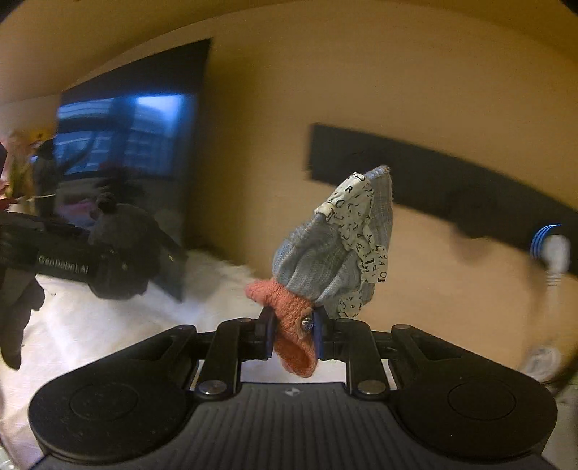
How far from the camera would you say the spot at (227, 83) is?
Looks like 0.379 m.
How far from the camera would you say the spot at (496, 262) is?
Looks like 0.276 m.
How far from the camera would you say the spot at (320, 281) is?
Looks like 0.119 m.
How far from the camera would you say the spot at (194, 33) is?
Looks like 0.373 m.
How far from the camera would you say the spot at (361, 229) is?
Looks like 0.117 m.
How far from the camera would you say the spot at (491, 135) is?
Looks like 0.228 m.
